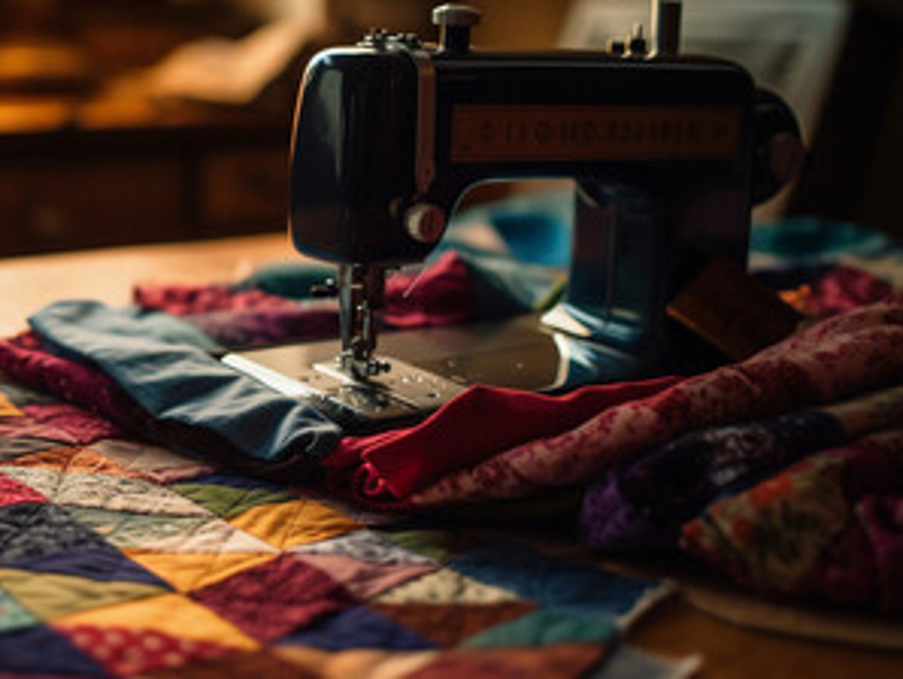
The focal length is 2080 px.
Please, the length of the sewing machine in m? Just the number. -> 0.38
